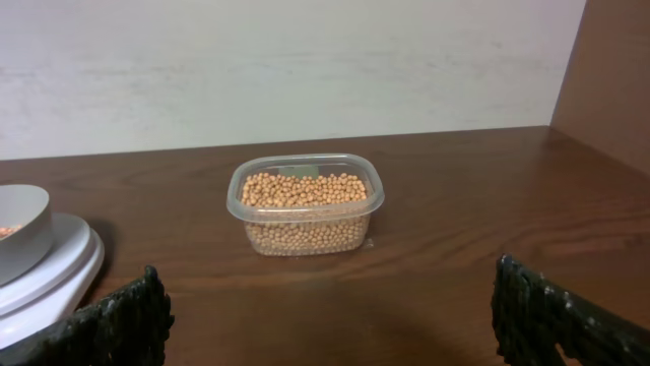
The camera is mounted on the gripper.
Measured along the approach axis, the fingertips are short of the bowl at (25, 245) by 6.2 inches.
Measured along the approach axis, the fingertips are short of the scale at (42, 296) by 5.6 inches.
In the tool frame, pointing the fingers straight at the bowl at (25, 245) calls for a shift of 10.0 inches to the left and 3.7 inches down.
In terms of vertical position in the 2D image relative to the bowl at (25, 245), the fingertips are further down.
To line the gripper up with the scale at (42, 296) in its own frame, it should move 9.6 inches to the left and 5.4 inches down.
